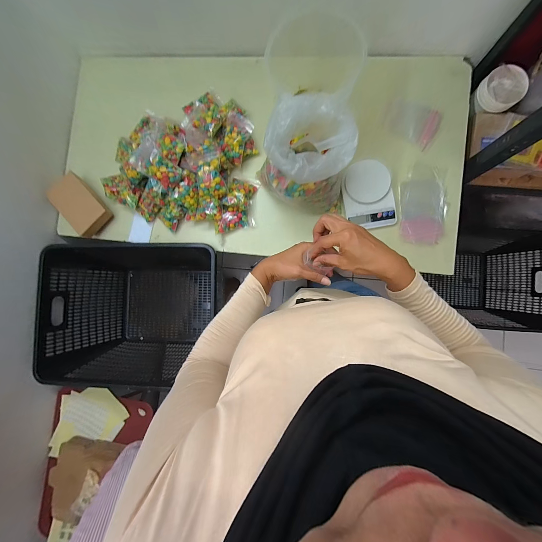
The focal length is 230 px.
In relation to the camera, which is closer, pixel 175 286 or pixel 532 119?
pixel 532 119

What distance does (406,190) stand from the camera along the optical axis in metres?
0.623

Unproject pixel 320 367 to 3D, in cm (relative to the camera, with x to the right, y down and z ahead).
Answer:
(5.0, 9.8, 23.5)

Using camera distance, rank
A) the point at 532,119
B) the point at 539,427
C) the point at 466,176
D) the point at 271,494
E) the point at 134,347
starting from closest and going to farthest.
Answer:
1. the point at 271,494
2. the point at 539,427
3. the point at 532,119
4. the point at 466,176
5. the point at 134,347

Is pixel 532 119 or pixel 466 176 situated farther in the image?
pixel 466 176

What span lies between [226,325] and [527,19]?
0.903 metres

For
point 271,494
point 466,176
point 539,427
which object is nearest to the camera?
point 271,494

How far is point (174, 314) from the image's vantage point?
100.8 cm

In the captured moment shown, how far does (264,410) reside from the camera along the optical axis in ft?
0.683

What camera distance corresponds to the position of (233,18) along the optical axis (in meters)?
0.613

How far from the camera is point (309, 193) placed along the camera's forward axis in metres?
0.537

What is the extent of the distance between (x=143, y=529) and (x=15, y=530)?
1125mm

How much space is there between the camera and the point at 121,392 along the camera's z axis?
90.2cm

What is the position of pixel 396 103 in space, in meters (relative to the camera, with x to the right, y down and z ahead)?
(0.339, -0.451, 0.626)

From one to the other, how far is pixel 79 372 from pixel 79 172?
664mm

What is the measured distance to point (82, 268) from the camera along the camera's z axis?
85.0cm

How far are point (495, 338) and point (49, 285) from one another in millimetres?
2013

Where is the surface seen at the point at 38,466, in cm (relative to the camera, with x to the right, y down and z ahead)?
(-78.6, 66.0, 78.3)

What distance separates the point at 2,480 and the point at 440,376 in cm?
121.1

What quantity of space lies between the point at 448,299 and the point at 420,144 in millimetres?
1083

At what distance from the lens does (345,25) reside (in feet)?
1.847

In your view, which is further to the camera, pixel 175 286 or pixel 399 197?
pixel 175 286

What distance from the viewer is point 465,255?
127.8cm
